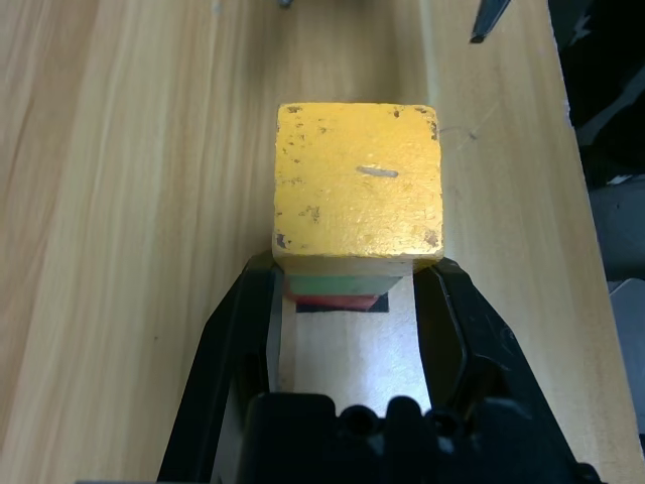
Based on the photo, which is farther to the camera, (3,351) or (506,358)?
(3,351)

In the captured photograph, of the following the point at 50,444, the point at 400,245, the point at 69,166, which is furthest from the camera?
the point at 69,166

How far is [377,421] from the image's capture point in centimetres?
6.1

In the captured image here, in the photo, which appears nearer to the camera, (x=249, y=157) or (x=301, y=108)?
(x=301, y=108)

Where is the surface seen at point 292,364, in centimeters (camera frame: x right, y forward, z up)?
(-1.5, 20.4, -6.1)

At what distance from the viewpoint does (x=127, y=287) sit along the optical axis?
0.696 ft

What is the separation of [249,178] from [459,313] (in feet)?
0.562

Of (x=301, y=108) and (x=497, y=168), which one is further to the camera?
(x=497, y=168)

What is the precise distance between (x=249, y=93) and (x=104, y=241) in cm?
12.4

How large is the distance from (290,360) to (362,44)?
0.206m

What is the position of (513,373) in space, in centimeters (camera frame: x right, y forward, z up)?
(3.6, 7.4, -2.4)

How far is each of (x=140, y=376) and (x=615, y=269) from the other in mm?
426

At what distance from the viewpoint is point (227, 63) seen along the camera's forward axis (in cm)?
25.6

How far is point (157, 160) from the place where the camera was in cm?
23.4

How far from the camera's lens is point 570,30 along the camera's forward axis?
785 mm

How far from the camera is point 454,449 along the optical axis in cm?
5.7

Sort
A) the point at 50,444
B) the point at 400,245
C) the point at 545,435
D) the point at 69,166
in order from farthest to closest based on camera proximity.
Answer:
the point at 69,166 > the point at 50,444 > the point at 400,245 > the point at 545,435

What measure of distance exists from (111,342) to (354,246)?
168 mm

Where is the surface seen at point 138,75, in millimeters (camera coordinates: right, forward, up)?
(-117, 251, 109)

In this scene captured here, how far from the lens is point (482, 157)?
241mm

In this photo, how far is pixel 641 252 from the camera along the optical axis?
1.209 ft

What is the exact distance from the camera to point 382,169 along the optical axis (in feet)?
0.310

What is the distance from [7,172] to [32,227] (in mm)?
40
